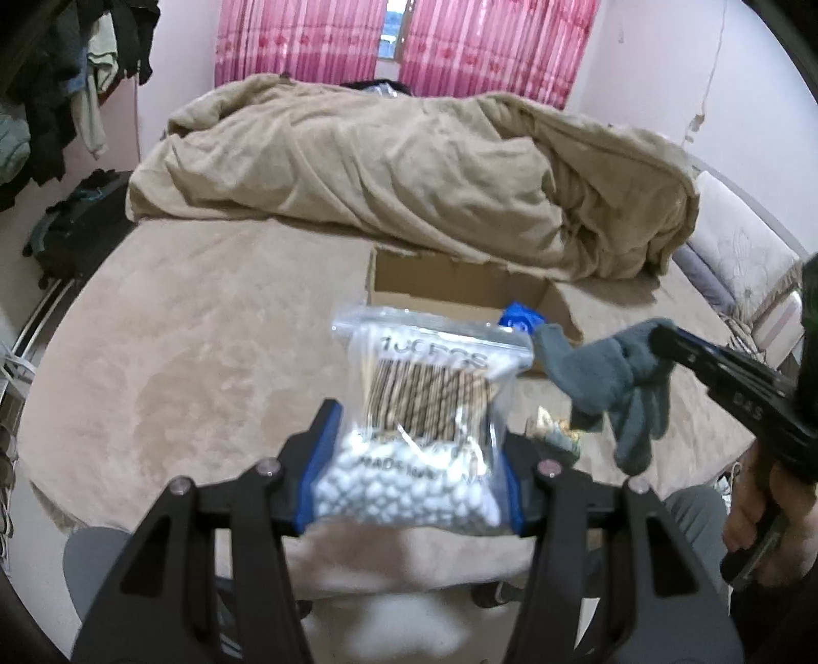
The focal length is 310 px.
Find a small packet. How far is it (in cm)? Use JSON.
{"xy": [415, 457], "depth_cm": 7.9}
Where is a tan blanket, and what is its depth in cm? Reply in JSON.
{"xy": [521, 181], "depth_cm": 44.0}
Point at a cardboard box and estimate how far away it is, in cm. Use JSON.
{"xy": [458, 289], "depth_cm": 41.2}
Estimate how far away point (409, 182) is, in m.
0.452
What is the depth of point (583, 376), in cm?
12.4
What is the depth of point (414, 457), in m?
0.078
